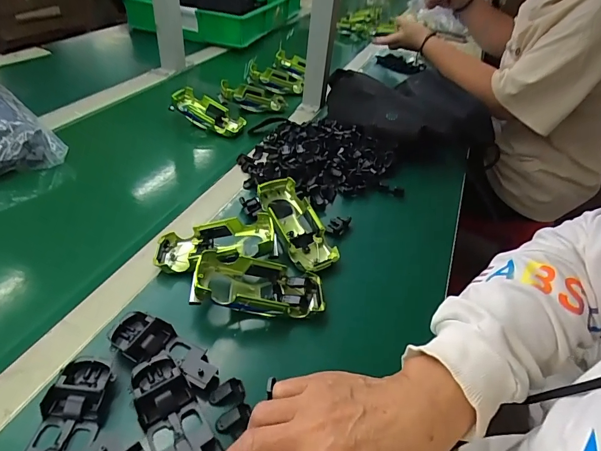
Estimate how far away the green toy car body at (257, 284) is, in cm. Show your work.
Edge pixels: (192, 275), (324, 299)
True size ~ 13.6 cm
Apparent size = sqrt((324 - 192)**2 + (299 - 275)**2) = 134 px
Focal length ~ 380 px
Depth = focal length * true size / apparent size = 380 * 13.6 / 134 = 38.6 cm
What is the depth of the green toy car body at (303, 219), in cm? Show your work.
Edge pixels: (269, 181), (323, 269)
True size ~ 13.0 cm
Apparent size = sqrt((323 - 269)**2 + (269 - 181)**2) = 103 px
Depth = focal length * true size / apparent size = 380 * 13.0 / 103 = 48.0 cm
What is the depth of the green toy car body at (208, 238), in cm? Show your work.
Edge pixels: (153, 260), (275, 234)
True size ~ 14.0 cm
Apparent size = sqrt((275 - 153)**2 + (260 - 234)**2) = 125 px
Depth = focal length * true size / apparent size = 380 * 14.0 / 125 = 42.6 cm
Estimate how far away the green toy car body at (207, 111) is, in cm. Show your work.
Edge pixels: (173, 92), (239, 133)
True size ~ 14.3 cm
Apparent size = sqrt((239 - 173)**2 + (133 - 92)**2) = 78 px
Depth = focal length * true size / apparent size = 380 * 14.3 / 78 = 69.7 cm
